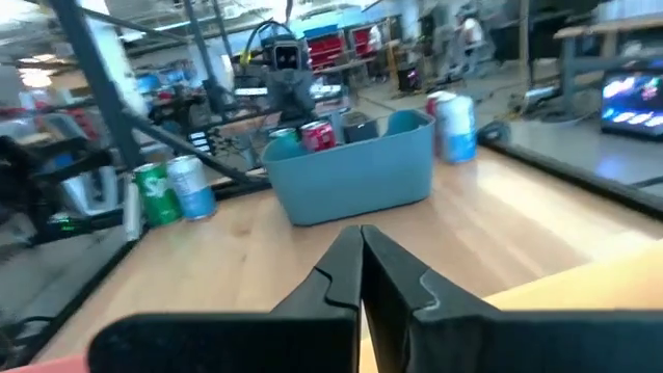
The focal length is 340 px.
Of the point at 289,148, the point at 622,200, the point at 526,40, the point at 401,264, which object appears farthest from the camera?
the point at 526,40

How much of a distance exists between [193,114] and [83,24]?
7.171 ft

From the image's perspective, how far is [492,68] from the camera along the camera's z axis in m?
4.969

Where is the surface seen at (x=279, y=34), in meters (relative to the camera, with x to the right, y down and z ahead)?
(-0.099, -0.286, 0.631)

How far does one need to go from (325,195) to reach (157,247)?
33.6cm

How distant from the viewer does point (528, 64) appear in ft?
14.208

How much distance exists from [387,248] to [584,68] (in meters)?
4.480

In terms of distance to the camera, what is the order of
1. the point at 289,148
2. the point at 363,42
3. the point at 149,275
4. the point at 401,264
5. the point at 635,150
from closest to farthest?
1. the point at 401,264
2. the point at 149,275
3. the point at 289,148
4. the point at 635,150
5. the point at 363,42

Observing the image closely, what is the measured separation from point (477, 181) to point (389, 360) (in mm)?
538

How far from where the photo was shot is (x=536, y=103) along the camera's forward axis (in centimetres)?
420.0

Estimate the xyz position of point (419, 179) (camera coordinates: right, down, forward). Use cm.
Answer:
(13.5, -1.1, 51.8)

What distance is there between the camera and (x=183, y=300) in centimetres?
43.2

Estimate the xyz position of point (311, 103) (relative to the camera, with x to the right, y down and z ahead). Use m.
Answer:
(-0.034, -0.141, 0.571)

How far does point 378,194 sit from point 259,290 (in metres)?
0.226

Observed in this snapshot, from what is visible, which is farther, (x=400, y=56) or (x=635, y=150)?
(x=400, y=56)

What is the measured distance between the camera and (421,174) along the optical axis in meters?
0.514

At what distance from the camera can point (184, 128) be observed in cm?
251.0

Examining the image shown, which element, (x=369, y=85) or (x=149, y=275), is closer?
(x=149, y=275)

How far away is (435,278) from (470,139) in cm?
63.7

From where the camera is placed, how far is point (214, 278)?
0.466m

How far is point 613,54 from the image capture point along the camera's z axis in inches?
129.70

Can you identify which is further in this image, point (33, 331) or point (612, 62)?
point (612, 62)

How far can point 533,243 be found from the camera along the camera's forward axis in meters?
0.382
